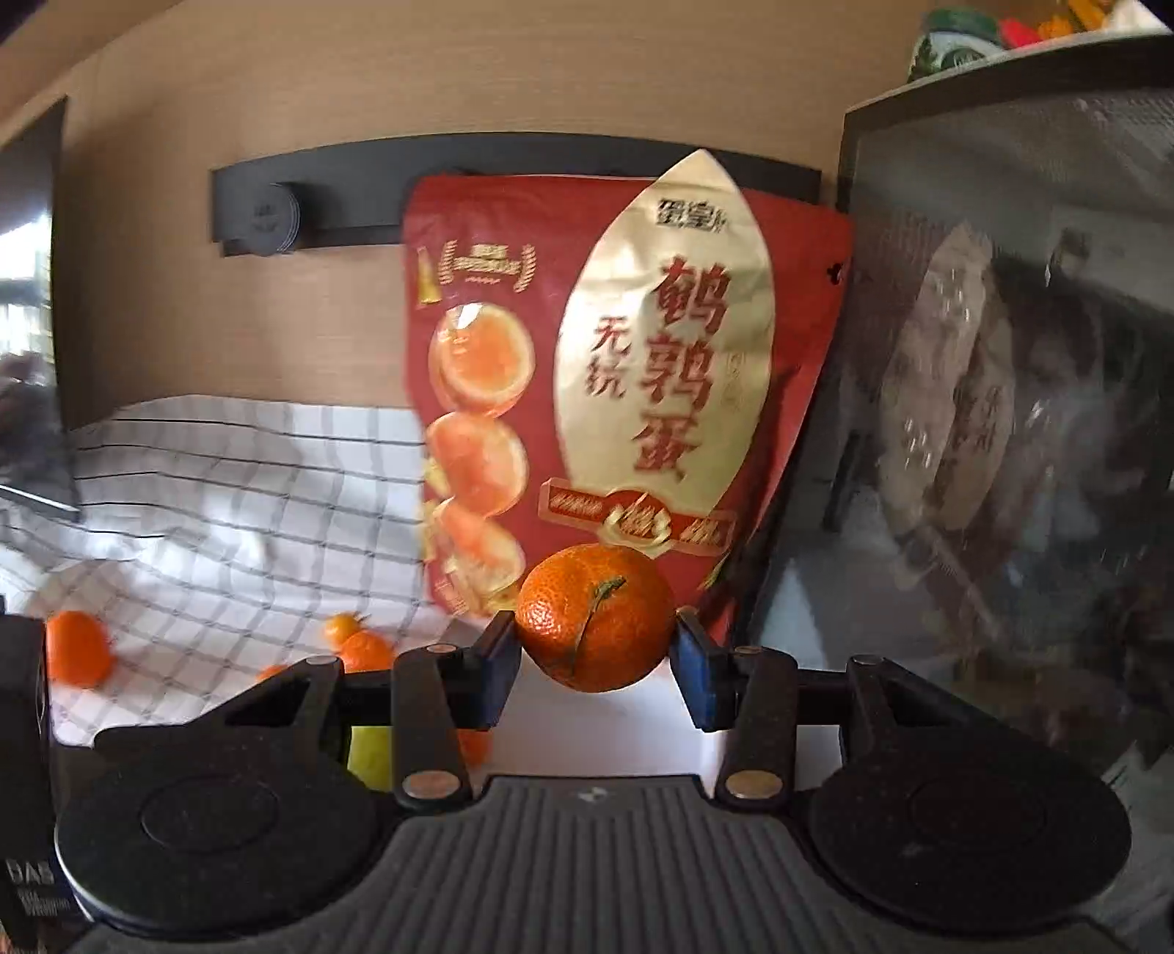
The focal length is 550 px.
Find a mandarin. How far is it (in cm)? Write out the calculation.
Location: (596, 610)
Endpoints: (516, 617), (674, 617)
Size in the image = 674 - 516 = 158 px
Physical size ≈ 3.6 cm
Distance = focal length · physical size / size in the image = 550 · 3.6 / 158 = 12.5 cm
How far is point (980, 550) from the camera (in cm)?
18.2
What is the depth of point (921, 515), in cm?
21.0
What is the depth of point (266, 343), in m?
0.425
